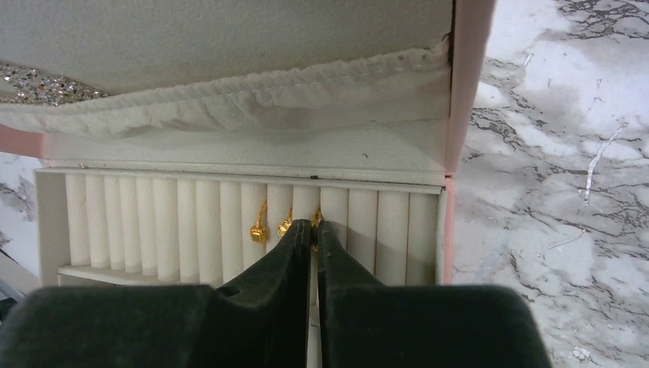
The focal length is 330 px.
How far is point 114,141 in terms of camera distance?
0.17 m

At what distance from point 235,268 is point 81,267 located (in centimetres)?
10.9

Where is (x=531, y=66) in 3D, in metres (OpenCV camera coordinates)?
(0.109, -0.064, 0.175)

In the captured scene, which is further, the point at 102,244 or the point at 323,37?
the point at 102,244

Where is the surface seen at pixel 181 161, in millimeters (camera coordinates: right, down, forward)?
(-69, -12, 159)

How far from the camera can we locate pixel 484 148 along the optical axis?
0.610ft

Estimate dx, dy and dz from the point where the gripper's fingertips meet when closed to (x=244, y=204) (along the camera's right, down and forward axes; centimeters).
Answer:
(-3.4, -1.0, 1.2)

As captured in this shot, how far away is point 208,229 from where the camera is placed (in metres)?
0.17

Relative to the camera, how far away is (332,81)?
0.276 feet

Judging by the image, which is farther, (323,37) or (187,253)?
(187,253)

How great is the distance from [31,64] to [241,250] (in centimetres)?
10.6

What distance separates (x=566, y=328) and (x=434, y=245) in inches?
4.54

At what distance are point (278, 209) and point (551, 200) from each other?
5.72 inches

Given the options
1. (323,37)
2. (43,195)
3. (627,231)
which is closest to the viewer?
(323,37)

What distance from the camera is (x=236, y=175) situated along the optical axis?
0.15 metres

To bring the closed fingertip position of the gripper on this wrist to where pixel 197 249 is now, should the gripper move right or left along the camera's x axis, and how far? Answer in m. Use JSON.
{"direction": "left", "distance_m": 0.063}

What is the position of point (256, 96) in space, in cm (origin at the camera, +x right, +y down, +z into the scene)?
(-2.0, -2.5, 9.3)

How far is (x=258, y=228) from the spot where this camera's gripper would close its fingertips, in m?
0.03

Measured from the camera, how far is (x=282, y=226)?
15.5cm

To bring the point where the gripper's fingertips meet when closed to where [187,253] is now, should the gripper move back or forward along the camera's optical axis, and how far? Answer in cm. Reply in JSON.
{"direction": "forward", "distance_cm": 2.6}

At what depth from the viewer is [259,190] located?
0.16m

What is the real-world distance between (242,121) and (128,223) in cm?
12.5

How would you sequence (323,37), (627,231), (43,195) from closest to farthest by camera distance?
(323,37)
(627,231)
(43,195)

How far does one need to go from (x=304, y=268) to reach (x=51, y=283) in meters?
0.20

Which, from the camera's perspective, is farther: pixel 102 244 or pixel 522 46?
pixel 102 244

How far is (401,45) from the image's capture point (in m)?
0.07

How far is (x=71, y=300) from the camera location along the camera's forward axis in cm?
3.3
